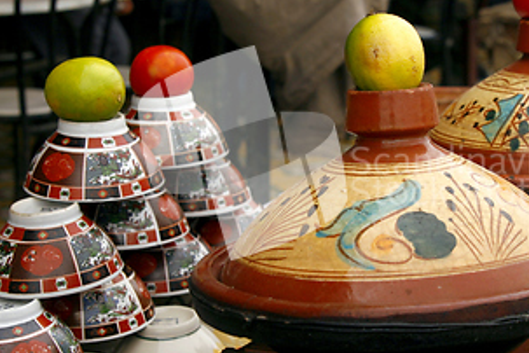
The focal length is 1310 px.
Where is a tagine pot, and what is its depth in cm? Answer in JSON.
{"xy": [397, 256], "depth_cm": 94.7}
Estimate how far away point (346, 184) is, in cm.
100.4
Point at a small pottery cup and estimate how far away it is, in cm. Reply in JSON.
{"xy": [7, 352], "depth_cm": 103.1}
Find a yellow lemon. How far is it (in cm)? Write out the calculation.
Location: (86, 89)
Endpoints: (46, 89), (124, 89)
Size in pixels = 124 - 46 = 78 px
Actual size ~ 6.8 cm
Distance = focal length * actual size / size in pixels = 1310 * 6.8 / 78 = 114.2 cm
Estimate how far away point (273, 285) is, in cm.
96.2
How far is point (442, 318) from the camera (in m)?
0.918
